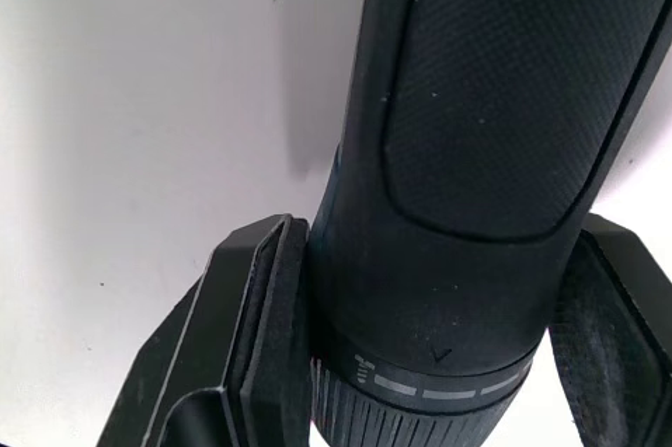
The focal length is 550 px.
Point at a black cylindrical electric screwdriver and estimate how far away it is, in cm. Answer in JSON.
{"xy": [528, 2], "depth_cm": 5.6}
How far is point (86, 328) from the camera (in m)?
0.148
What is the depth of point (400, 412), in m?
0.082
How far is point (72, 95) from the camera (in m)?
0.107
